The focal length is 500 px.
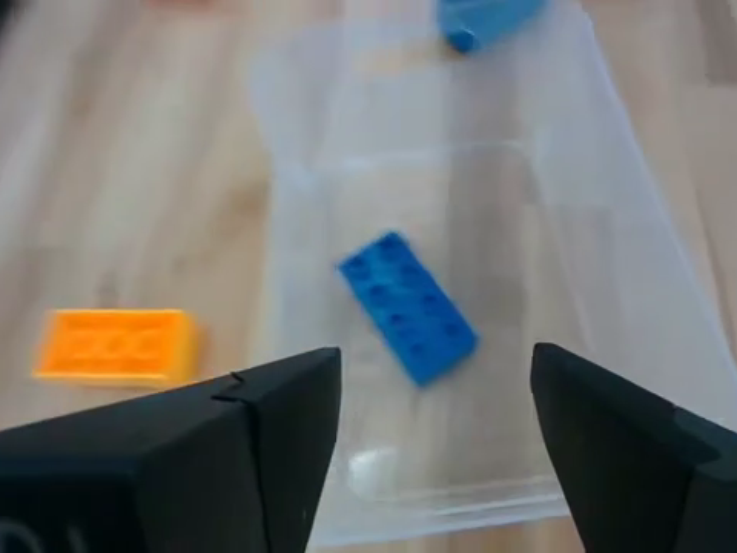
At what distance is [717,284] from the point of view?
21.8 cm

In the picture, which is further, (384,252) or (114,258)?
(114,258)

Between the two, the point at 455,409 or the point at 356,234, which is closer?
the point at 455,409

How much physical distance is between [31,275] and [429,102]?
0.776 feet

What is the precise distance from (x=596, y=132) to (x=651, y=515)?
0.779 ft

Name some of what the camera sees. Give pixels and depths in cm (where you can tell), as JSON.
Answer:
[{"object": "blue block", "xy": [409, 307], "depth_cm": 20.8}, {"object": "clear container", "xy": [631, 231]}]

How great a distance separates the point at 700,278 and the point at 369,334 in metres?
0.15

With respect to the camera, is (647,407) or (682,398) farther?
(682,398)

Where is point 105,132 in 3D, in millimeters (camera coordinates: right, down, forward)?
(-159, -87, 306)

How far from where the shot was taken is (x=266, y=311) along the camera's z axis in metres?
0.24

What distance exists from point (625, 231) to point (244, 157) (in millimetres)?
205

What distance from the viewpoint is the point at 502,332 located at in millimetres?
223

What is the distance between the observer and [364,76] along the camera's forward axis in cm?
29.6

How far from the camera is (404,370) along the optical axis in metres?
0.22

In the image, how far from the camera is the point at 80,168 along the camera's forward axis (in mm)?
298

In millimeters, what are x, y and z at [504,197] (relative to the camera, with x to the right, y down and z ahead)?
(69, -40, 251)

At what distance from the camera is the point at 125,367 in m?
0.22

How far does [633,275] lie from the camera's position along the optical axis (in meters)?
0.23
